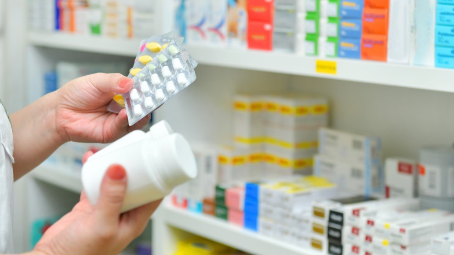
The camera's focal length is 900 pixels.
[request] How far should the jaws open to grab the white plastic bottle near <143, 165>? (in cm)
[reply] About 6.9 cm, judging by the image.
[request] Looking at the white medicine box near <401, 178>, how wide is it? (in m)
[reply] Around 0.047 m across.
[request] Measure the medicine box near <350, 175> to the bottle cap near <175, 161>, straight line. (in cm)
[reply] They're about 54.4 cm apart.
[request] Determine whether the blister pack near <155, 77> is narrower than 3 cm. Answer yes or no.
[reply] no
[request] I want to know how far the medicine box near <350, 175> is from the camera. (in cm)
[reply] The medicine box near <350, 175> sits about 133.1 cm away.
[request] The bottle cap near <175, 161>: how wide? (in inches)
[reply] roughly 1.9 in
